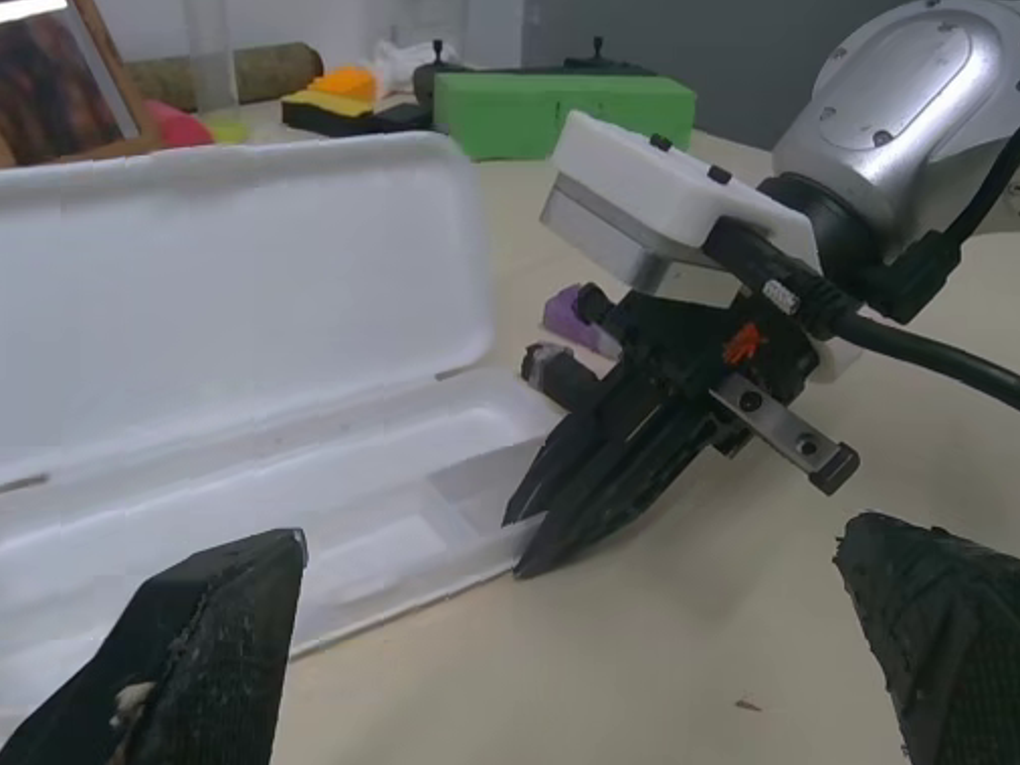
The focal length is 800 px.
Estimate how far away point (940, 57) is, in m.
0.206
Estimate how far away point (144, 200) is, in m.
0.249
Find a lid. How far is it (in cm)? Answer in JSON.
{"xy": [322, 271], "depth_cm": 28.8}
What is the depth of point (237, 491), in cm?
27.0
